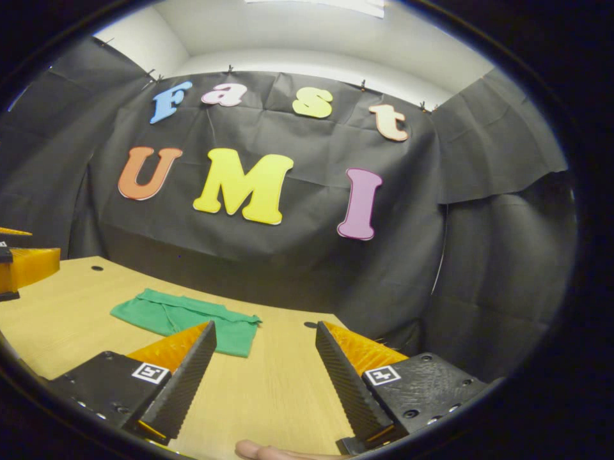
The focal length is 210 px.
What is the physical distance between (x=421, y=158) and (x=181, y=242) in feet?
3.812

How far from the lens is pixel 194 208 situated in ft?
2.243

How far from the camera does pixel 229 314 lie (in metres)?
0.554

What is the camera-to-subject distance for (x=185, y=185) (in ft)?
2.259

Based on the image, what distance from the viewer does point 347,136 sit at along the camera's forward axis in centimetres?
83.0

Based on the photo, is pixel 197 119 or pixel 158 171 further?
pixel 197 119

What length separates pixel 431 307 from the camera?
68.3cm

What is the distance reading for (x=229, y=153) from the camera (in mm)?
738

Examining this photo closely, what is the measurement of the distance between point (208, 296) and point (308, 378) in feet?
1.732

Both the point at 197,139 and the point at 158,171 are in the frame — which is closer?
the point at 158,171

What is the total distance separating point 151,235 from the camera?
2.055 ft

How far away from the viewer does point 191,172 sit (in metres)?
0.702

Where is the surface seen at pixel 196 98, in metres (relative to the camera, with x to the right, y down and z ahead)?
(-0.537, -0.812, 0.745)

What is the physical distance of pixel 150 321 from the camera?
13.53 inches

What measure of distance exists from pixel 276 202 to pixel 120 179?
28.51 inches

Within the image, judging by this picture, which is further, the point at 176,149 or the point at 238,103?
the point at 238,103

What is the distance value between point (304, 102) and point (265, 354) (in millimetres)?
1149

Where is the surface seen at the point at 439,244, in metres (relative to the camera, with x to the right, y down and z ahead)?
(0.600, 0.064, 0.768)

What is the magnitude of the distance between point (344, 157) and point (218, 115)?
2.038ft

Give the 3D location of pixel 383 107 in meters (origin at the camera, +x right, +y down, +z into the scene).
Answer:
(0.457, -0.749, 0.869)

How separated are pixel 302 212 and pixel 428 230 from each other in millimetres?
560
